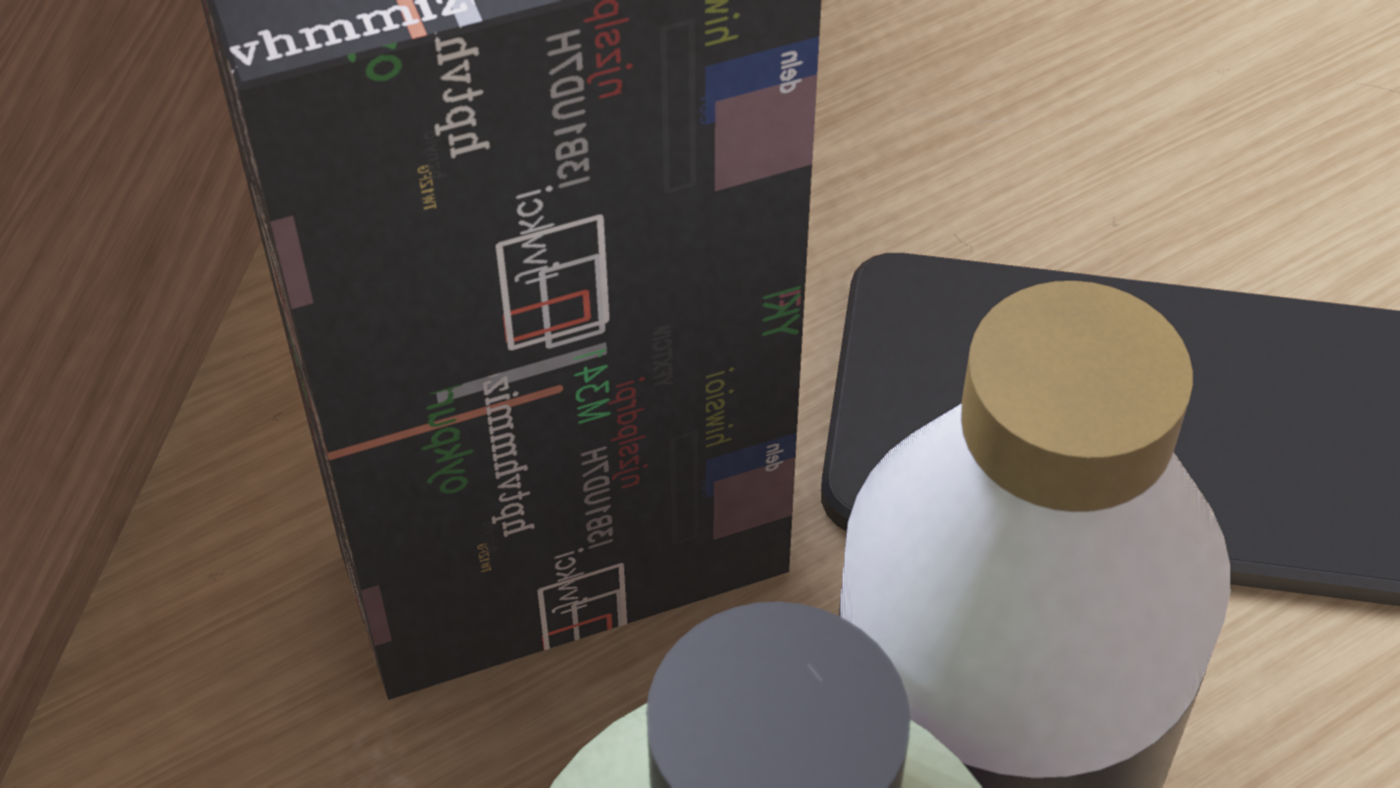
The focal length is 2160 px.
<question>Find the real distance, not the image one, between the bottle @ (1048, 550) and point (1369, 580). I need it in m. Reply in plain English.</question>
<answer>Going straight from the bottle @ (1048, 550) to point (1369, 580) covers 0.173m.</answer>
<question>What's the straight distance from point (839, 286) over to point (669, 278) (m)? Reply in plain English.</question>
<answer>As the crow flies, point (839, 286) to point (669, 278) is 0.144m.</answer>
<question>How far away from the viewer does the bottle @ (1048, 550) sit (m)? Reply in plain English.</question>
<answer>The bottle @ (1048, 550) sits 0.300m from the camera.</answer>
<question>how far apart point (534, 380) and point (715, 179)
I need it in m. Reply in plain English.</question>
<answer>From point (534, 380) to point (715, 179) it is 0.051m.</answer>
<question>If I'm looking through this camera, how far away is point (839, 286) (m)? Reply in plain English.</question>
<answer>The distance between the camera and point (839, 286) comes out to 0.504m.</answer>
<question>From the camera's point of view, how much farther is point (152, 299) than point (715, 179) (m)? Reply in plain English.</question>
<answer>Subtracting the depth of point (715, 179) from that of point (152, 299) gives 0.132m.</answer>
